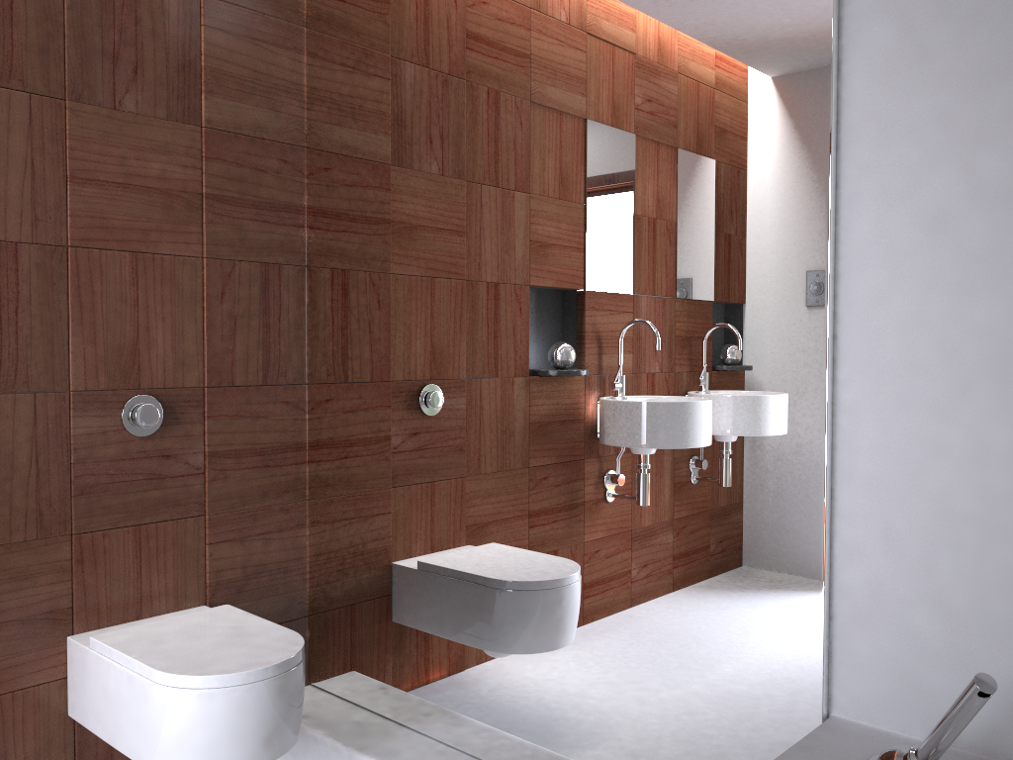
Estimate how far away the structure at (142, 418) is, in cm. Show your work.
Edges: (142, 394), (142, 436)
Real size ~ 9.7 cm
Size in pixels = 436 - 394 = 42 px
Focal length ~ 880 px
Distance = focal length * real size / size in pixels = 880 * 9.7 / 42 = 203.2 cm
